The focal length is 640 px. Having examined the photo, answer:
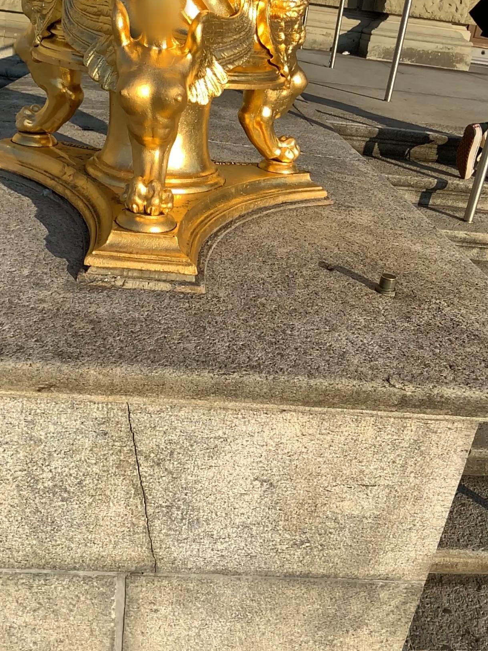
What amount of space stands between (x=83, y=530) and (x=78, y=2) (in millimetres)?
1001

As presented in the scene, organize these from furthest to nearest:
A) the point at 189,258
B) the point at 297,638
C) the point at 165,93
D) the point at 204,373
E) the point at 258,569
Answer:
the point at 297,638 > the point at 258,569 > the point at 189,258 > the point at 165,93 > the point at 204,373

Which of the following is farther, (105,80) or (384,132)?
(384,132)

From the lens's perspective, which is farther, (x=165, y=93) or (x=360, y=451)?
(x=360, y=451)

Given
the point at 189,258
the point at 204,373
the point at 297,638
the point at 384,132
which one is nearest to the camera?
the point at 204,373

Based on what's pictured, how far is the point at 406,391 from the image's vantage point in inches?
37.4

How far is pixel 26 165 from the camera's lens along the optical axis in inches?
60.4

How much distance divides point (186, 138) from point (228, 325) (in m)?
0.54

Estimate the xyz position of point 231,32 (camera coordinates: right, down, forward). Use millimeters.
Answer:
(-24, -555, 1194)

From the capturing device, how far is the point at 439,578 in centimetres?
193

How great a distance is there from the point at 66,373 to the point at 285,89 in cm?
87

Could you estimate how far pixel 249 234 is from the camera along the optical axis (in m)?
1.39

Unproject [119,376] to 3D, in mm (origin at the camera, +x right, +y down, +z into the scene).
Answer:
(-173, 71, 898)

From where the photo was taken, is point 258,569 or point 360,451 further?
point 258,569

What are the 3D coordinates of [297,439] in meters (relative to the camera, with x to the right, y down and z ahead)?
(0.09, 0.20, 1.13)

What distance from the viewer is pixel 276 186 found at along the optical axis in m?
1.59

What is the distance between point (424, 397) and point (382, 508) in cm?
36

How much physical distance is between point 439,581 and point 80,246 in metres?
1.45

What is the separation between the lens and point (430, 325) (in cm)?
112

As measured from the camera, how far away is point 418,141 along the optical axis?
10.4 feet

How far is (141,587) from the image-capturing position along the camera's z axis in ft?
4.19

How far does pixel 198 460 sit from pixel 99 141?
0.91 metres

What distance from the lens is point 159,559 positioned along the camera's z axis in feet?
4.08
